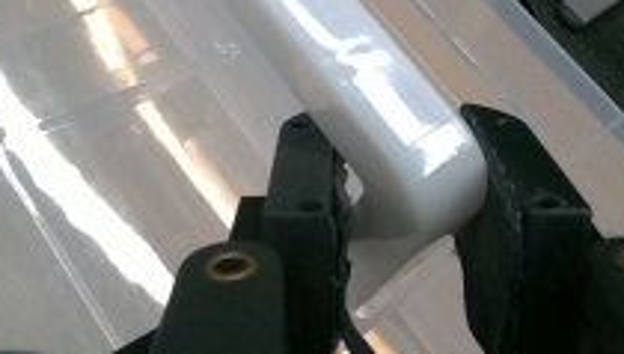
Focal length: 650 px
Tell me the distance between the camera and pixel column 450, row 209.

8.8 centimetres.

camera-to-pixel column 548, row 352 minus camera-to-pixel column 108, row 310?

-18.6 centimetres.

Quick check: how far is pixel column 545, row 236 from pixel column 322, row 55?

3.8 centimetres.

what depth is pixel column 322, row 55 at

9.0 centimetres.

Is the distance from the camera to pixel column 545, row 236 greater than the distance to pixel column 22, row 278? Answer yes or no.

No.

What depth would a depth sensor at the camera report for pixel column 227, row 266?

7.4 centimetres.

